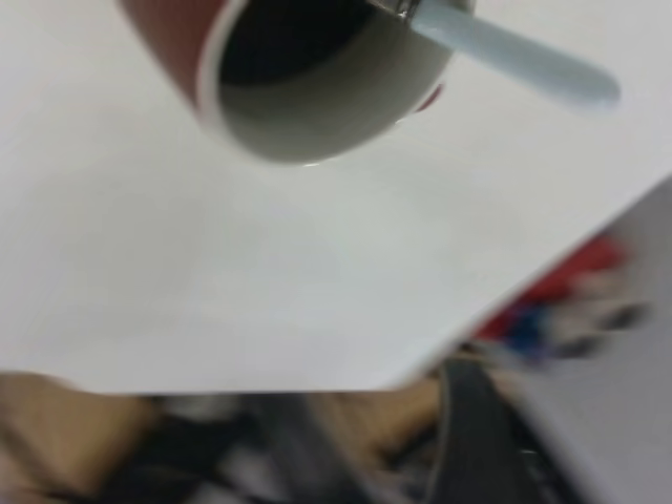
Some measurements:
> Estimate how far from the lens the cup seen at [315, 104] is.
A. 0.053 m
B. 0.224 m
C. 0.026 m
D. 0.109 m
B. 0.224 m
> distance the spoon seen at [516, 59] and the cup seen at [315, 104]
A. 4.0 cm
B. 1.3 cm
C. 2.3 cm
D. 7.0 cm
D. 7.0 cm
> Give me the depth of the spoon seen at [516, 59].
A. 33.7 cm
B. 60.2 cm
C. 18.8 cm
C. 18.8 cm
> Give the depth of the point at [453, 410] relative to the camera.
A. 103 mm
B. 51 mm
A. 103 mm
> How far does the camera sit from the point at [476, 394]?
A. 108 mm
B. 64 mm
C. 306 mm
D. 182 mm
A. 108 mm
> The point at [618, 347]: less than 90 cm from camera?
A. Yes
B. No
B. No
